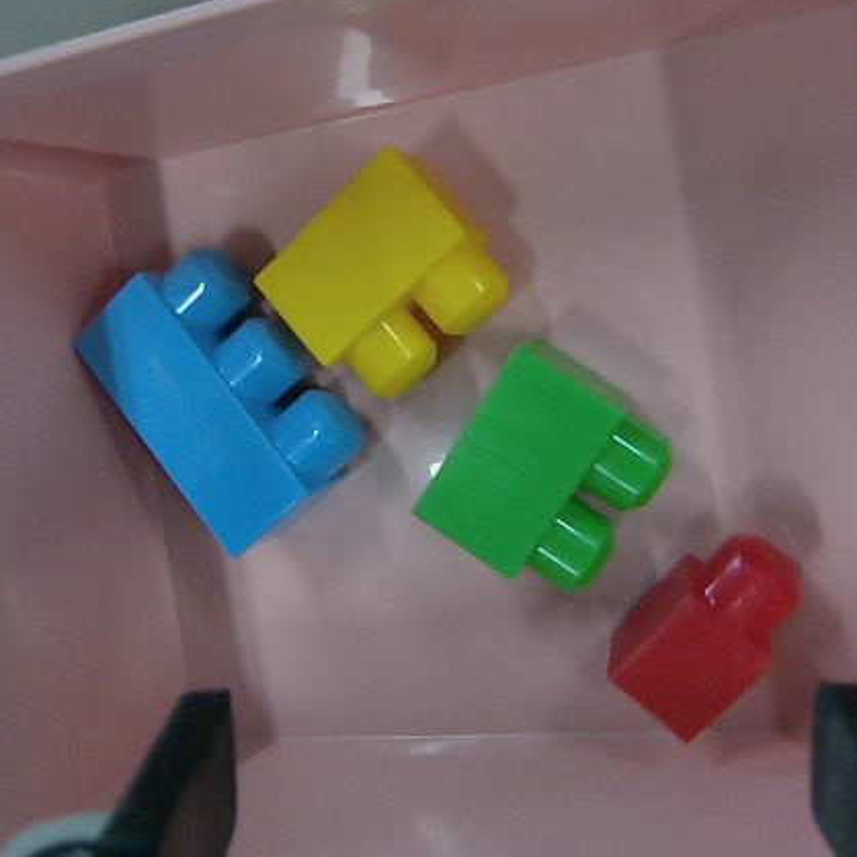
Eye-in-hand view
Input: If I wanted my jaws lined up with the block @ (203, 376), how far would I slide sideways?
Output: Left 9.3 centimeters
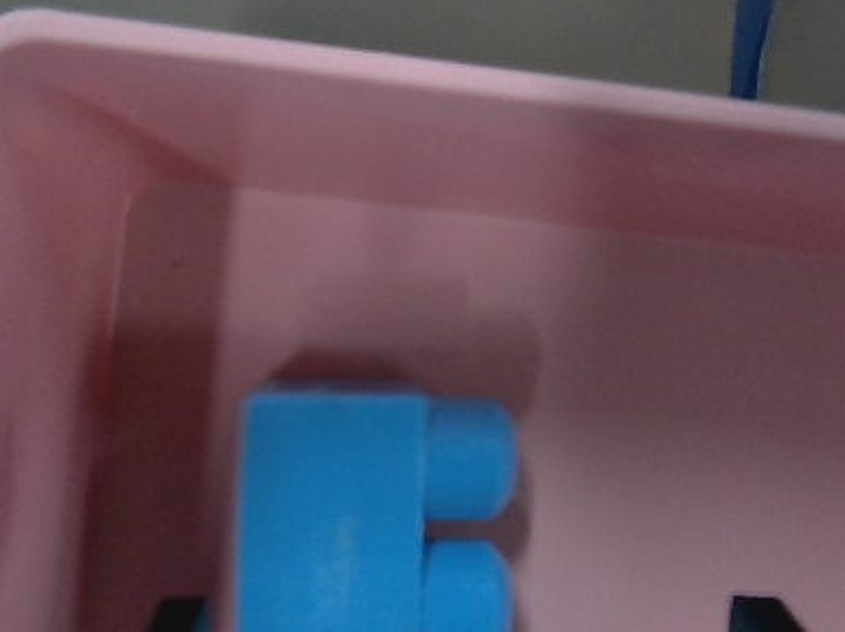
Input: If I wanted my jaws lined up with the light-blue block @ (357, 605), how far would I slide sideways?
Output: Left 2.2 centimeters
